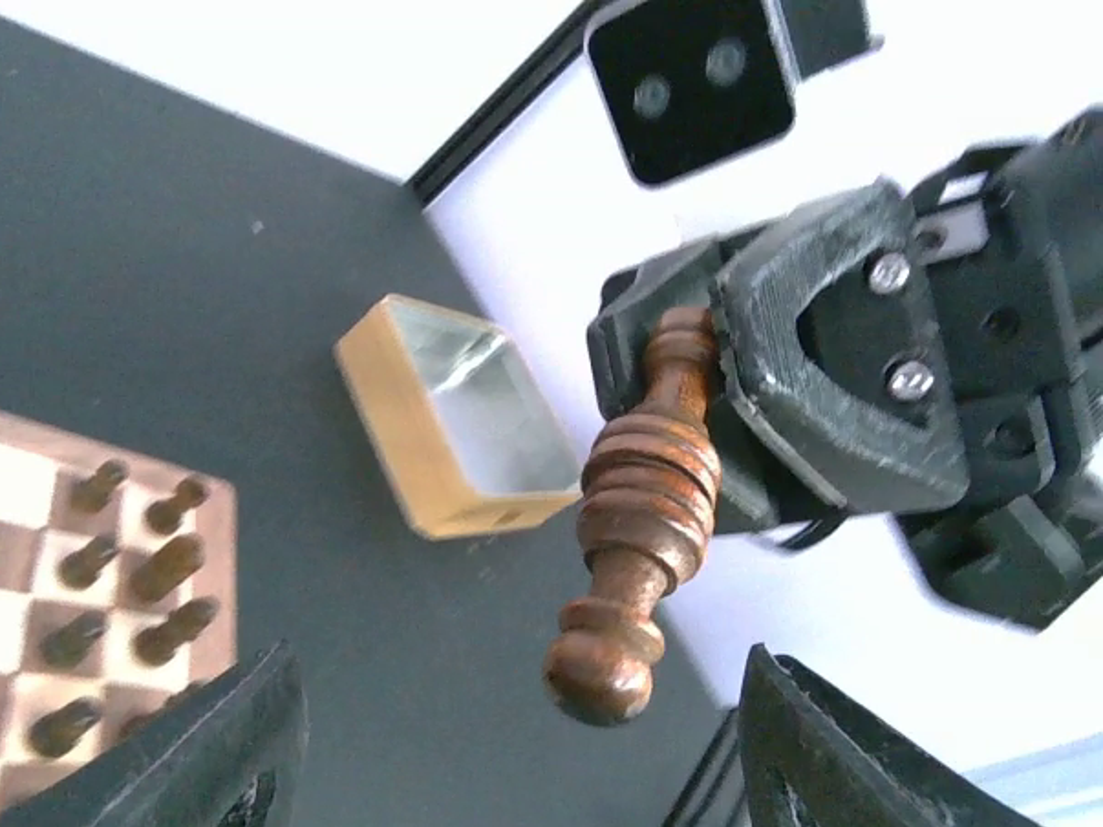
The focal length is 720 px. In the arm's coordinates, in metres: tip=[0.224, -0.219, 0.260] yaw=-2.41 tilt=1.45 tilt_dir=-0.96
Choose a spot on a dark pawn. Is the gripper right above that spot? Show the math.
Dark pawn: at (61, 730)
Where the gripper would land: (525, 691)
Gap right in the picture ≈ -0.011 m
Gap up in the picture ≈ 0.078 m (measured parallel to the ground, though from here the point appears below the landing spot)
Picture right, in the arm's axes = (cos(yaw), sin(yaw)) = (cos(-2.41), sin(-2.41)) = (-0.744, -0.668)
Picture up, in the arm's axes = (-sin(yaw), cos(yaw)) = (0.668, -0.744)
Move = gap right · picture right + gap up · picture up = -0.011 · (-0.744, -0.668) + 0.078 · (0.668, -0.744) = (0.060, -0.051) m
Target = tip + move = (0.224, -0.219) + (0.060, -0.051) = (0.284, -0.270) m
Length of the move = √(0.060² + (-0.051)²) = 0.079 m
Lined up (within 0.02 m)? 0.079 ≥ 0.02, so no
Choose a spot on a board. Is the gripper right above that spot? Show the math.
Board: at (8, 471)
Where the gripper would land: (525, 691)
Gap right in the picture ≈ -0.078 m
Gap up in the picture ≈ 0.169 m
Picture right, in the arm's axes = (cos(yaw), sin(yaw)) = (cos(-2.41), sin(-2.41)) = (-0.744, -0.668)
Picture up, in the arm's axes = (-sin(yaw), cos(yaw)) = (0.668, -0.744)
Move = gap right · picture right + gap up · picture up = -0.078 · (-0.744, -0.668) + 0.169 · (0.668, -0.744) = (0.171, -0.074) m
Target = tip + move = (0.224, -0.219) + (0.171, -0.074) = (0.395, -0.293) m
Length of the move = √(0.171² + (-0.074)²) = 0.186 m
Lined up (within 0.02 m)? 0.186 ≥ 0.02, so no
